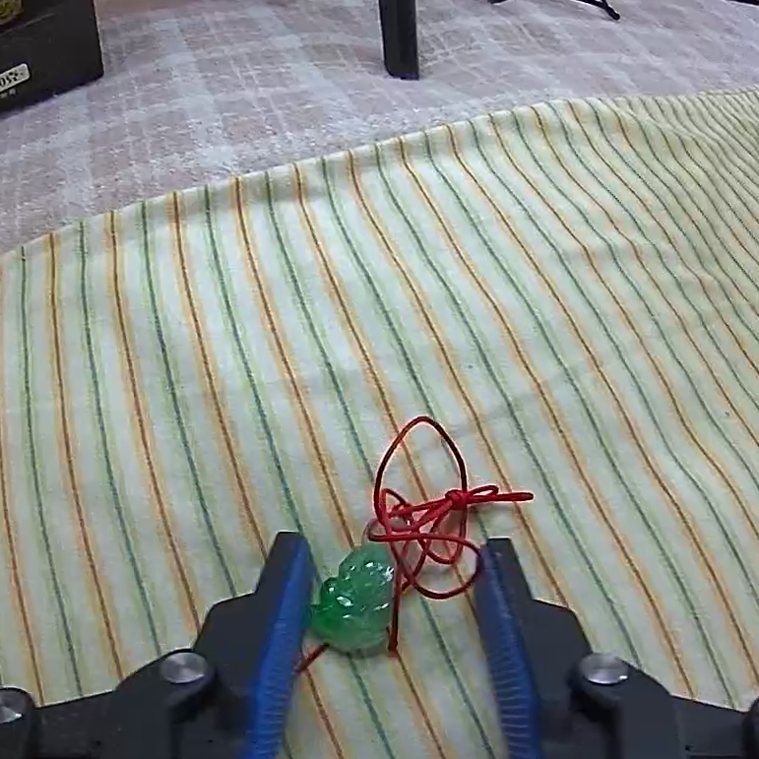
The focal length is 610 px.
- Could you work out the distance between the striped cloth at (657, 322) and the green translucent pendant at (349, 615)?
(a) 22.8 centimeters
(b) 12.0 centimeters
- (b) 12.0 centimeters
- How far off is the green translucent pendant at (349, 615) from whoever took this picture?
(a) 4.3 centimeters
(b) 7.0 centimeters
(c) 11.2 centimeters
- (c) 11.2 centimeters
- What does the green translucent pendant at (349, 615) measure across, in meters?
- 0.014 meters
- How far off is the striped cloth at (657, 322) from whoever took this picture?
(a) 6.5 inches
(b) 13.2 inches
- (a) 6.5 inches
